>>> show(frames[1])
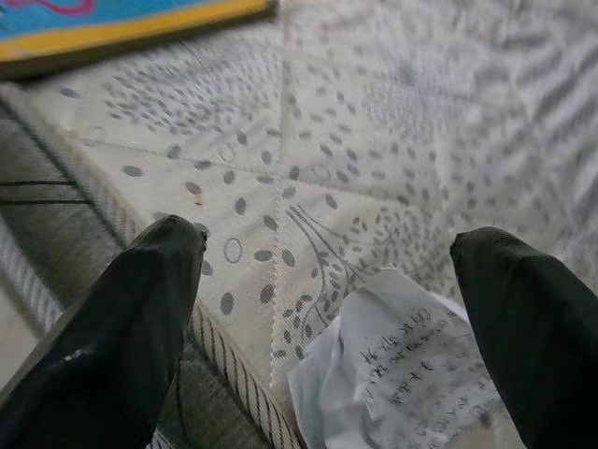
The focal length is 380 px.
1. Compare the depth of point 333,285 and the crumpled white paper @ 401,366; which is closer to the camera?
The crumpled white paper @ 401,366
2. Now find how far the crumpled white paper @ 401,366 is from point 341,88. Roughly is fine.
17 cm
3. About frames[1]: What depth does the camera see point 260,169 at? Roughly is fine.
19 cm
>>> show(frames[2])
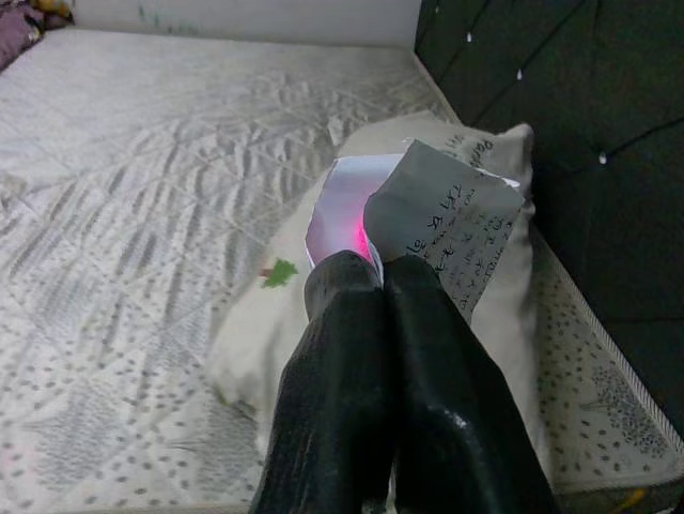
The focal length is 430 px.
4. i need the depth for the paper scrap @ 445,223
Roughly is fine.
13 cm
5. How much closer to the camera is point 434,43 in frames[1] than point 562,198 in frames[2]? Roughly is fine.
37 cm
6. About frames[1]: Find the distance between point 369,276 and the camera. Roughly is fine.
18 cm
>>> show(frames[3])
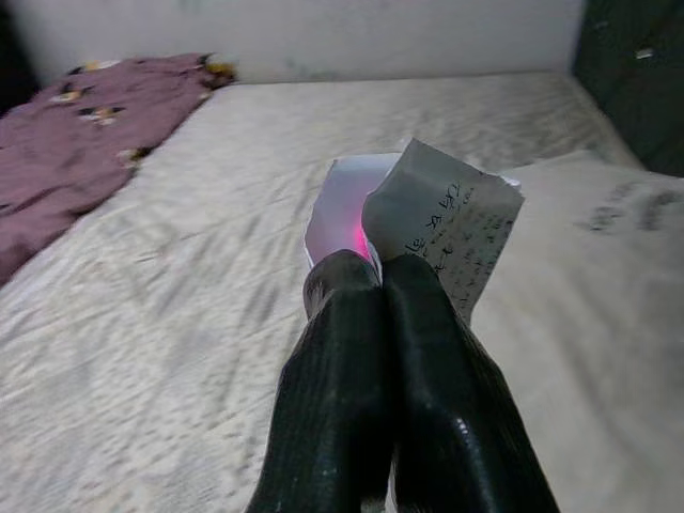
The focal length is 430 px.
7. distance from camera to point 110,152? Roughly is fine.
105 cm
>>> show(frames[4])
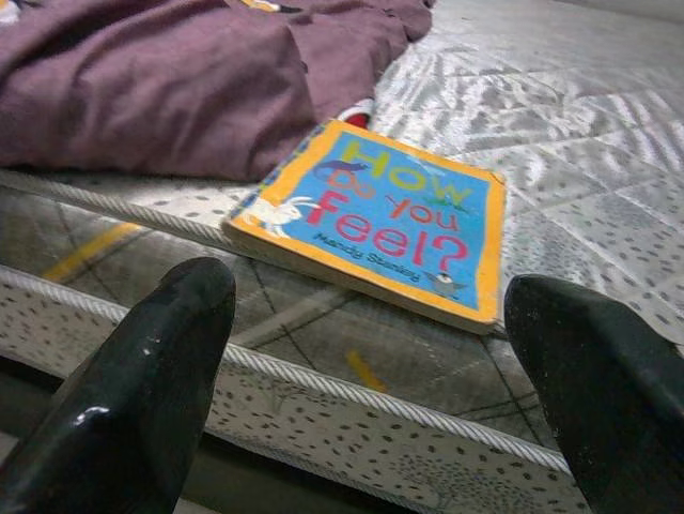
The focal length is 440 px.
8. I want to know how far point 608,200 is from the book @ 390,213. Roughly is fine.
21 cm
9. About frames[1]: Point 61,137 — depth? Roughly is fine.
16 cm
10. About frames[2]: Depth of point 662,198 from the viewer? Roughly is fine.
50 cm
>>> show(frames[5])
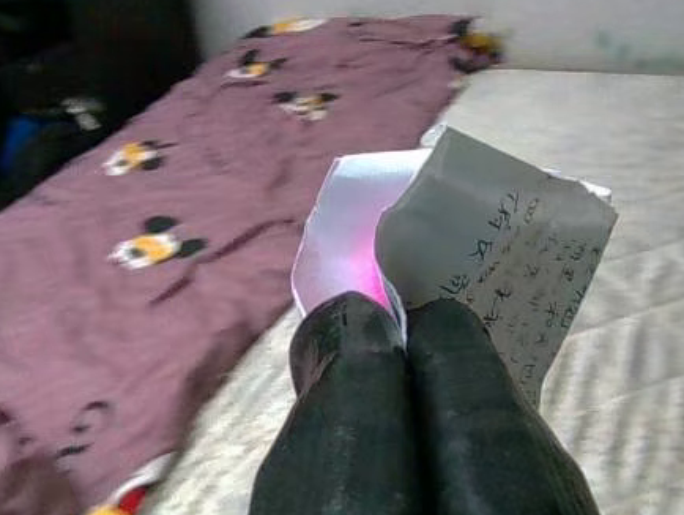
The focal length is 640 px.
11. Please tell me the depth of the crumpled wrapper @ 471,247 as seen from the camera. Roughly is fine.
12 cm
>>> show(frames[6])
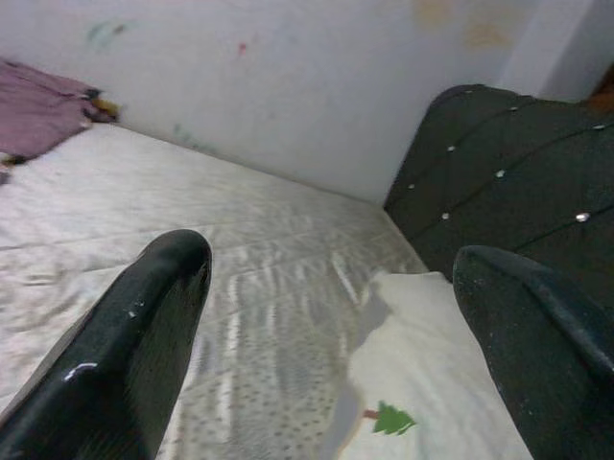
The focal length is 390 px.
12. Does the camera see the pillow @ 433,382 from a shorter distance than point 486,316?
No
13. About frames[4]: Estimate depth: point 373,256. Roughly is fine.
26 cm
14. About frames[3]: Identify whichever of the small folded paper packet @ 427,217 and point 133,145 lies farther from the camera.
Point 133,145
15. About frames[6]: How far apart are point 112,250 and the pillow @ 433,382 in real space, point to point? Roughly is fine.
58 cm
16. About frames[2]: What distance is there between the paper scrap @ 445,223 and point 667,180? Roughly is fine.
51 cm
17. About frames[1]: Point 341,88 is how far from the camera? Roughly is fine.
24 cm
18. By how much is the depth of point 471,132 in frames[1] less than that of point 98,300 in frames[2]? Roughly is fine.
30 cm
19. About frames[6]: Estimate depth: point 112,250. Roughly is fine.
71 cm
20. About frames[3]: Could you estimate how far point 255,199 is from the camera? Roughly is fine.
86 cm
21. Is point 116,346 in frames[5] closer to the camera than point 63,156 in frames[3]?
Yes
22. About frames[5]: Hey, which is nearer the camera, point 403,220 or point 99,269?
Point 403,220
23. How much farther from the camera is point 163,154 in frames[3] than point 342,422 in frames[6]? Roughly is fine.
59 cm
